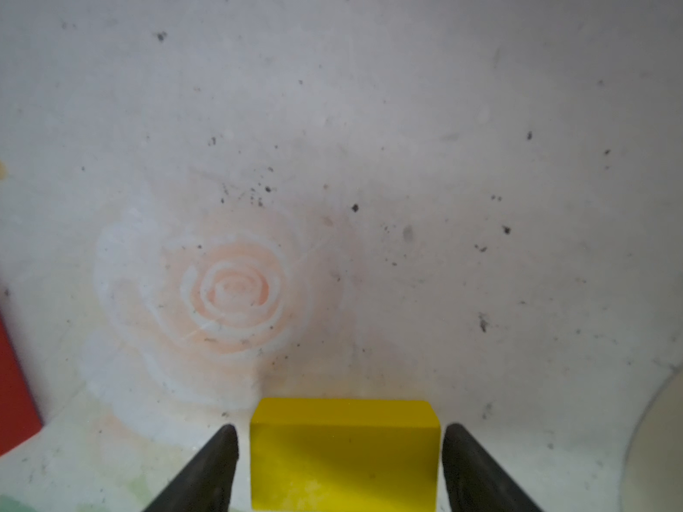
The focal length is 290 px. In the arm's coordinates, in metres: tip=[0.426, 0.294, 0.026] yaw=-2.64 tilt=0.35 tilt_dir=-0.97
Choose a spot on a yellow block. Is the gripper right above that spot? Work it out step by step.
Yellow block: pixel (341, 455)
Spot straight below the gripper: (338, 442)
Error right in the image ≈ 0.002 m
Error up in the image ≈ -0.003 m
Image right, in the arm's axes = (cos(yaw), sin(yaw)) = (cos(-2.64), sin(-2.64)) = (-0.877, -0.481)
Image up, in the arm's axes = (-sin(yaw), cos(yaw)) = (0.481, -0.877)
Move = error right × image right + error up × image up = 0.002 × (-0.877, -0.481) + (-0.003) × (0.481, -0.877) = (-0.003, 0.002) m
Goal = tip + move = (0.426, 0.294) + (-0.003, 0.002) = (0.423, 0.296) m
Distance to move = √((-0.003)² + 0.002²) = 0.004 m
Lined up (within 0.02 m)? 0.004 < 0.02, so yes
